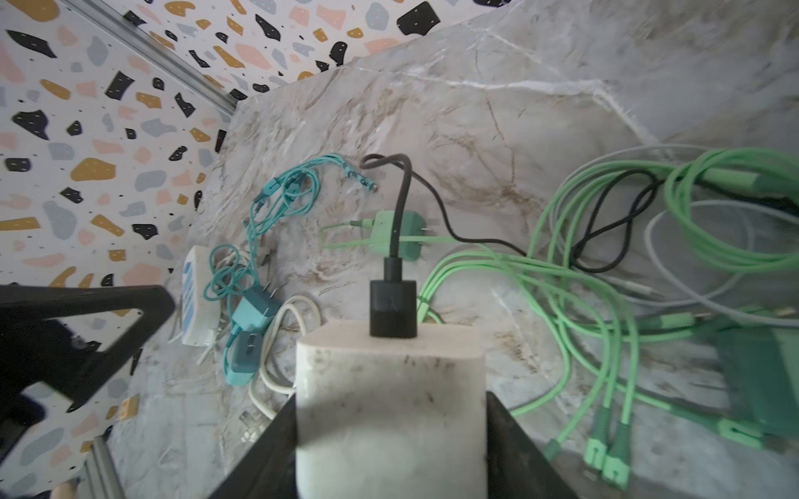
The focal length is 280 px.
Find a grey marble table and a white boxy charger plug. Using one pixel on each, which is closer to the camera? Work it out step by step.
Grey marble table: at (518, 108), depth ≈ 25.5 cm
White boxy charger plug: at (388, 388), depth ≈ 7.1 cm
Comparison: 7.1 < 25.5
Closer to the camera: white boxy charger plug
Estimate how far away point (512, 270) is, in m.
0.21
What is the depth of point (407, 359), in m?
0.07
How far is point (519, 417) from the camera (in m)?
0.19
